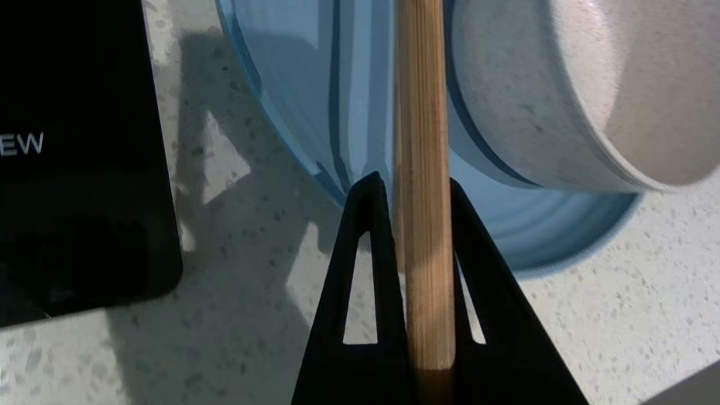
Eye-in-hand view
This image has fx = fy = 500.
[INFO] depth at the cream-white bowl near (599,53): 21.9cm
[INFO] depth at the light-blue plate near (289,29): 15.8cm
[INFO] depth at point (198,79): 15.1cm
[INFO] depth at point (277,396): 14.7cm
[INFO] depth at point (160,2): 14.8cm
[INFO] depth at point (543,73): 14.1cm
